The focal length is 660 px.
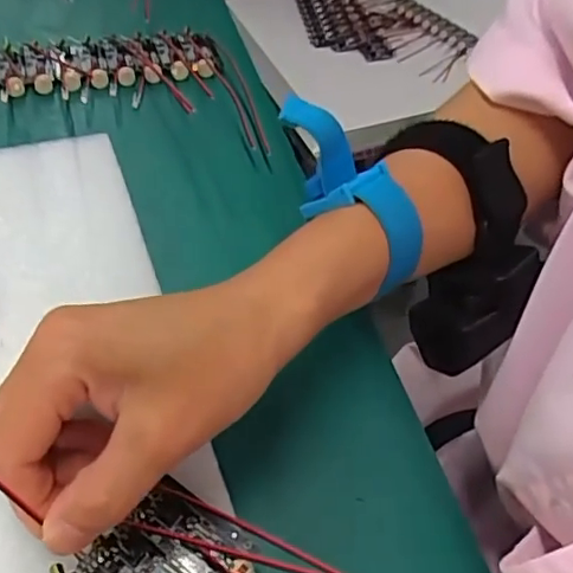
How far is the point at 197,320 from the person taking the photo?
19.4 centimetres

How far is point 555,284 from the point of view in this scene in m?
0.236

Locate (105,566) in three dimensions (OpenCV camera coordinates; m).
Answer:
(-0.055, 0.086, 0.198)

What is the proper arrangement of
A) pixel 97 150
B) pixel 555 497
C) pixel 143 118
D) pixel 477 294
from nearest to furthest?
pixel 555 497 < pixel 477 294 < pixel 97 150 < pixel 143 118

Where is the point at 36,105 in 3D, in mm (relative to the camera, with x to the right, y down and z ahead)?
(-143, -103, 368)

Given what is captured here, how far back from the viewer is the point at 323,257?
0.225 meters

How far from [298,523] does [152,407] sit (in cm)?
7.7

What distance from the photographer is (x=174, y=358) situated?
0.608 feet

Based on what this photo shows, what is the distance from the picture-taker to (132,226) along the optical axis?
302 millimetres

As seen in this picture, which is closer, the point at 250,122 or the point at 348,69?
the point at 250,122

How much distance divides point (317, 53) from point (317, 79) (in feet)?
0.248

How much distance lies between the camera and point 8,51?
386 millimetres

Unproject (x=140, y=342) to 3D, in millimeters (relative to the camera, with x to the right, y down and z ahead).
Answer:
(-42, 16, 184)

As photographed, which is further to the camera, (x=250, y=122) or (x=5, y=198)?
(x=250, y=122)

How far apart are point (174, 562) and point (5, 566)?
0.052 meters

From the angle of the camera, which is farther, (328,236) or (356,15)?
(356,15)

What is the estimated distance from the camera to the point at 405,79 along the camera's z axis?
0.903m

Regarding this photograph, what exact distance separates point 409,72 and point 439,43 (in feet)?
0.261

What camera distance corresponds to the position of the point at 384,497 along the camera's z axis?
0.783 feet

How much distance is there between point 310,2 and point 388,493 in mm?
904

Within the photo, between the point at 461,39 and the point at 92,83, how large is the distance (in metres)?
0.721

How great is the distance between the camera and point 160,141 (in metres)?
0.357

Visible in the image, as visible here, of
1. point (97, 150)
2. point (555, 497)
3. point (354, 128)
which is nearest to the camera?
point (555, 497)
